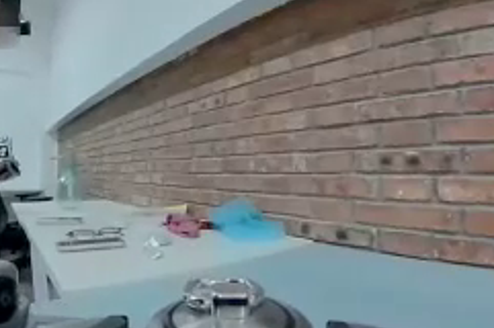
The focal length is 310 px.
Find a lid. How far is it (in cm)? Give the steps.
Pixel: (228, 318)
Opposite edges: (167, 316), (292, 316)
Span in the image = 292 - 167 = 125 px
True span ≈ 3.5 cm
Distance = focal length × true span / span in the image = 310 × 3.5 / 125 = 8.7 cm
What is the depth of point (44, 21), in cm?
323.5
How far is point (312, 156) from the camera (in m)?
0.766
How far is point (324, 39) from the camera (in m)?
0.725
